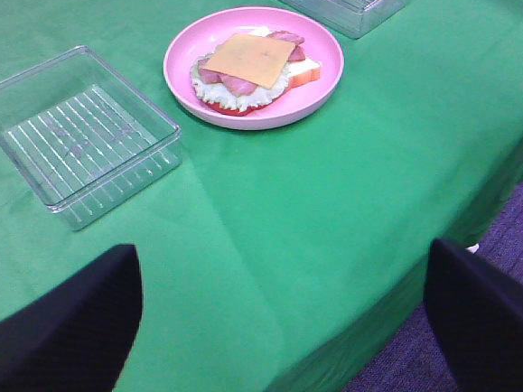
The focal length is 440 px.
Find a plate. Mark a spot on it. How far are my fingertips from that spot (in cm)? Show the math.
Where the fingertips would meet: pixel (281, 272), depth ≈ 12.1 cm
Plate: pixel (198, 40), depth ≈ 56.9 cm
Forward = object depth - fingertip depth = 56.9 - 12.1 = 44.8 cm
Right of the fingertips ≈ -10.6 cm
Down from the fingertips ≈ -17.9 cm
Distance = √(forward² + right² + down²) = √(44.8² + (-10.6)² + (-17.9)²) = 49.4 cm
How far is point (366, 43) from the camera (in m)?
0.59
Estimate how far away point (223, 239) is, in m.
0.40
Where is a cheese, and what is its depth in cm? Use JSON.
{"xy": [254, 58], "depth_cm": 51.8}
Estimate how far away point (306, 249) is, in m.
0.40
